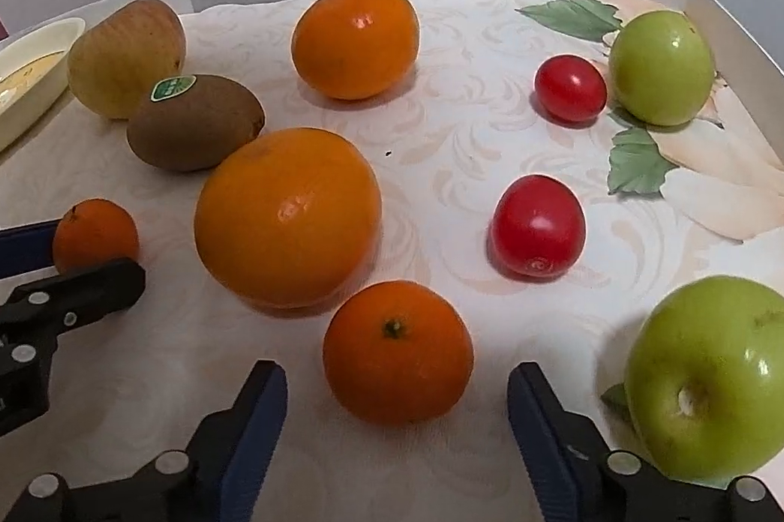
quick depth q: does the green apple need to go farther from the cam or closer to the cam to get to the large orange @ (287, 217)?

Farther

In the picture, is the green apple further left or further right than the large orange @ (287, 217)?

Right

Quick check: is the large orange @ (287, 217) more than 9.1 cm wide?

No

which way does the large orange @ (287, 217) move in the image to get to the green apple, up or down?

Down

